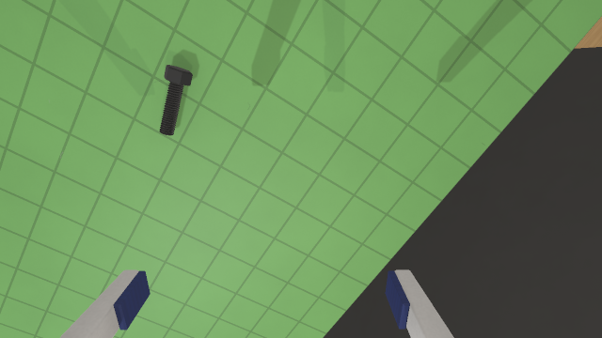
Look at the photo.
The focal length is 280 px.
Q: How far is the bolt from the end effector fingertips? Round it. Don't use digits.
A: Four inches.
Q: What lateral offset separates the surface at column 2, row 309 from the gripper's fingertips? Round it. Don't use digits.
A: Left: eight inches.
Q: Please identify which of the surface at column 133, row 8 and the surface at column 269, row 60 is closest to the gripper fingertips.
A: The surface at column 269, row 60.
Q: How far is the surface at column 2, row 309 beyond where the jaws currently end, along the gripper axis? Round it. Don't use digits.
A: Three inches.
